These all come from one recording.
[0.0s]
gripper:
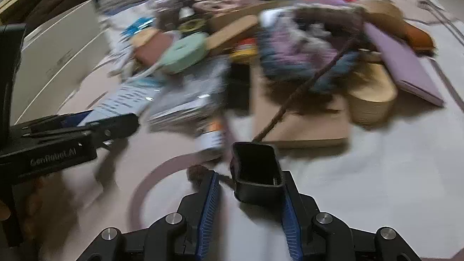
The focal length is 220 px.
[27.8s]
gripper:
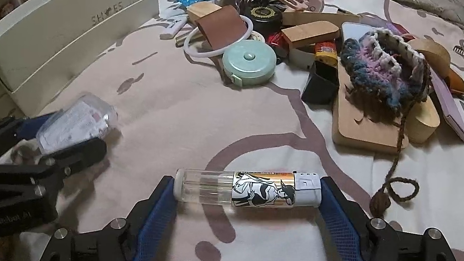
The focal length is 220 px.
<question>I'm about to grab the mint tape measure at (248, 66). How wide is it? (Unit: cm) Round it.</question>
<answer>5 cm</answer>
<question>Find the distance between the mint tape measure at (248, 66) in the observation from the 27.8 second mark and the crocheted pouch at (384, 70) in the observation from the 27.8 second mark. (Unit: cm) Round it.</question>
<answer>11 cm</answer>
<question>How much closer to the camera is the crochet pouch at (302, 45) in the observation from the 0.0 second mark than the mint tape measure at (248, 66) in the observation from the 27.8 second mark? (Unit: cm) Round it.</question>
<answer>6 cm</answer>
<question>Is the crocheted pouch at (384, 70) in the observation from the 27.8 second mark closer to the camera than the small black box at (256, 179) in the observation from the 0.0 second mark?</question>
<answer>no</answer>
